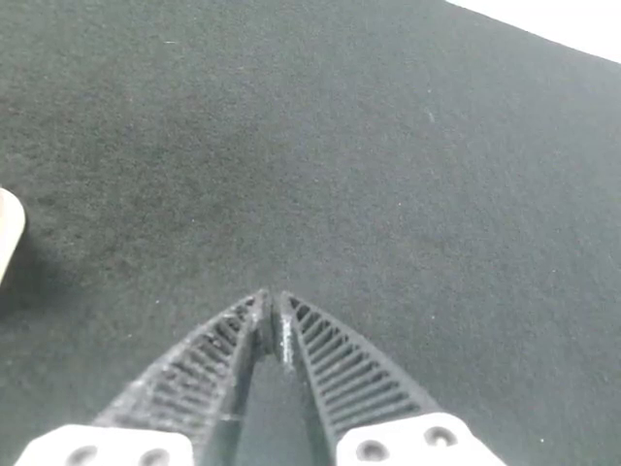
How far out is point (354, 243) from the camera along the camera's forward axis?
22.9 centimetres

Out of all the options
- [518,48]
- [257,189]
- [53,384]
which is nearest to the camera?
[53,384]

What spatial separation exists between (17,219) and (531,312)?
0.846 feet

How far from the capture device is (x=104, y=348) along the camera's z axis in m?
0.160

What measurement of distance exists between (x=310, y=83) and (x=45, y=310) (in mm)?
195

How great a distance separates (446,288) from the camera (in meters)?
0.238

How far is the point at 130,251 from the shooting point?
0.181m

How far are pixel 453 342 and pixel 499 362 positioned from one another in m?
0.028

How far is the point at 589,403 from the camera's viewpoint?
23.6 cm

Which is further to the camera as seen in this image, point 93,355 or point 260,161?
point 260,161

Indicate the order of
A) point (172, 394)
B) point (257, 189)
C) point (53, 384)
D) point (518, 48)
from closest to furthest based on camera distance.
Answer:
point (172, 394), point (53, 384), point (257, 189), point (518, 48)

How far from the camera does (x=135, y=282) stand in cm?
17.6

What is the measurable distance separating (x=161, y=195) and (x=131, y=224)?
0.066 feet

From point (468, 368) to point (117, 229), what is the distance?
176mm

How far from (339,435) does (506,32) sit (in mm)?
418

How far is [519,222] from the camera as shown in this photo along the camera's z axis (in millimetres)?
287

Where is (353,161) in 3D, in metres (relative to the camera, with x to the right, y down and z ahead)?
(0.019, -0.042, 0.259)

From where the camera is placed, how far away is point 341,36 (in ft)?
1.037

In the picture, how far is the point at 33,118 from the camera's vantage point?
19.6 cm

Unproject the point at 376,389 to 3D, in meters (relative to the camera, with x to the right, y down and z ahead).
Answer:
(0.012, 0.034, 0.094)

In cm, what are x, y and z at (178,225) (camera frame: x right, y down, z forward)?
(-6.4, -0.3, 19.5)

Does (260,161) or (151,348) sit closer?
(151,348)

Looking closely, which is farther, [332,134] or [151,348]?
[332,134]
